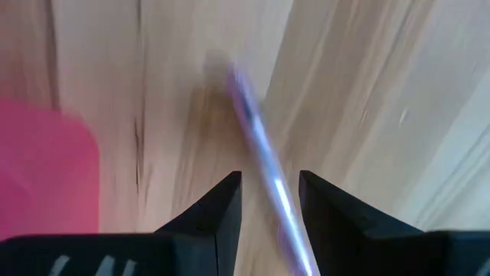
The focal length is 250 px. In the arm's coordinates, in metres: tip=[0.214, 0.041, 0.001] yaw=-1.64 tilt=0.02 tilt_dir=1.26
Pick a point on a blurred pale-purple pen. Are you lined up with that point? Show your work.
Blurred pale-purple pen: pixel (260, 156)
Spot straight below the gripper: (272, 165)
Gap right in the picture ≈ -0.005 m
Gap up in the picture ≈ 0.006 m
Picture right, in the arm's axes = (cos(yaw), sin(yaw)) = (cos(-1.64), sin(-1.64)) = (-0.069, -0.998)
Picture up, in the arm's axes = (-sin(yaw), cos(yaw)) = (0.998, -0.069)
Move = gap right · picture right + gap up · picture up = -0.005 · (-0.069, -0.998) + 0.006 · (0.998, -0.069) = (0.006, 0.005) m
Goal = tip + move = (0.214, 0.041) + (0.006, 0.005) = (0.220, 0.046) m
Distance to move = √(0.006² + 0.005²) = 0.008 m
Lined up (within 0.02 m)? 0.008 < 0.02, so yes
